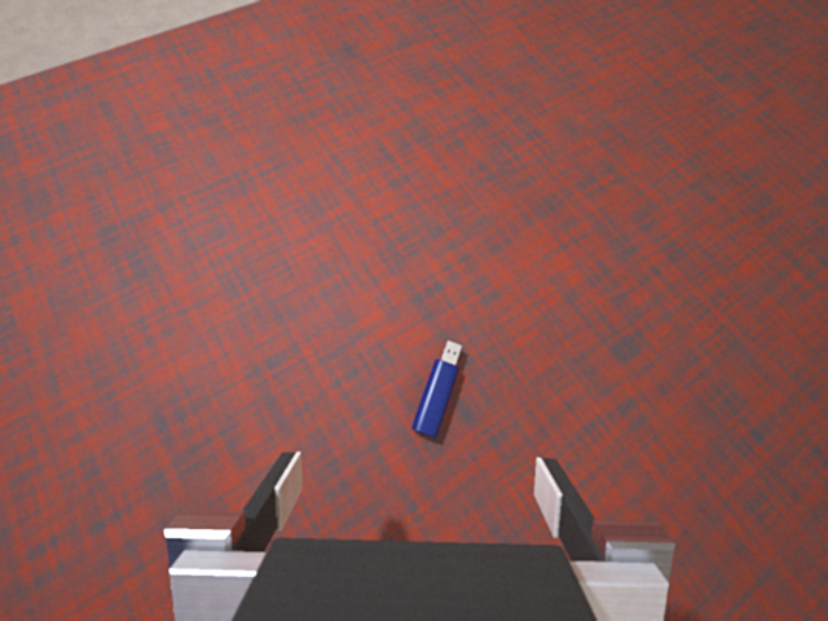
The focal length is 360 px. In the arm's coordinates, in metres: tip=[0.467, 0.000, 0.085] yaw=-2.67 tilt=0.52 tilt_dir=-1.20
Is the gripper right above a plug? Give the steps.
Plug: pixel (437, 392)
Going straight down, the gripper lands at: (410, 463)
Gap right in the picture ≈ 0.013 m
Gap up in the picture ≈ 0.035 m
Picture right, in the arm's axes = (cos(yaw), sin(yaw)) = (cos(-2.67), sin(-2.67)) = (-0.891, -0.454)
Picture up, in the arm's axes = (-sin(yaw), cos(yaw)) = (0.454, -0.891)
Move = gap right × picture right + gap up × picture up = 0.013 × (-0.891, -0.454) + 0.035 × (0.454, -0.891) = (0.004, -0.037) m
New position = tip + move = (0.467, 0.000) + (0.004, -0.037) = (0.471, -0.037) m
Distance to move = √(0.004² + (-0.037)²) = 0.037 m
Lined up (within 0.02 m)? 0.037 ≥ 0.02, so no
